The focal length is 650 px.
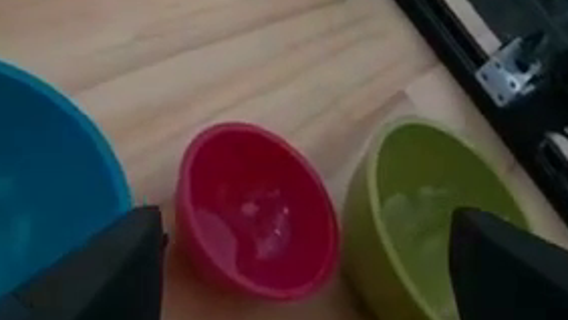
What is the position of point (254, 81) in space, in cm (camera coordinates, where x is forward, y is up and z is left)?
(53.0, 6.4, 2.4)

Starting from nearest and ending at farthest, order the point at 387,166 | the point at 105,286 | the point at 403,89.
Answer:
the point at 105,286 → the point at 387,166 → the point at 403,89

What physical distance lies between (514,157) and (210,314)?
49.0 cm

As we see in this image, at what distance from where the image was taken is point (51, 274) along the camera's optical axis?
0.254 feet

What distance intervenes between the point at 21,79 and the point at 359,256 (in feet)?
0.815

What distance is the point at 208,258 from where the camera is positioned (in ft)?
1.173

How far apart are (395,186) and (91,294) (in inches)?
19.02

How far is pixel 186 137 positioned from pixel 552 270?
0.385 m

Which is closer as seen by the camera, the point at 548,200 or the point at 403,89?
the point at 403,89

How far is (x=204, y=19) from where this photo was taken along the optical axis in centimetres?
52.8

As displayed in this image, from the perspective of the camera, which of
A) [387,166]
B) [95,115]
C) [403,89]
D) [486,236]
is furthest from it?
[403,89]

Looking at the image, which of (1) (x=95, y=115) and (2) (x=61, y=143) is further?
(1) (x=95, y=115)

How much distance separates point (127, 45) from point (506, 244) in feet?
1.335

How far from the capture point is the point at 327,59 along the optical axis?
61.5cm

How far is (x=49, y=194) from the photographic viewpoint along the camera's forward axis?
0.327 m

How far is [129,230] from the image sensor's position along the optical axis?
0.309ft

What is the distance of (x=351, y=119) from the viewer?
1.937ft

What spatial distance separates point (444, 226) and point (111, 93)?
0.983ft

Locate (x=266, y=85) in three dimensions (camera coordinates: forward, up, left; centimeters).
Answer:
(53.7, 6.2, 1.5)

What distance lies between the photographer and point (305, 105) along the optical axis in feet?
1.826

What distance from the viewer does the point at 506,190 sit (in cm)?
55.2

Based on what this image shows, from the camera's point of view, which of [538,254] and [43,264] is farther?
[43,264]

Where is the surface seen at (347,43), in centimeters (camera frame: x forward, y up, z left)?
(64.9, 11.7, -6.2)
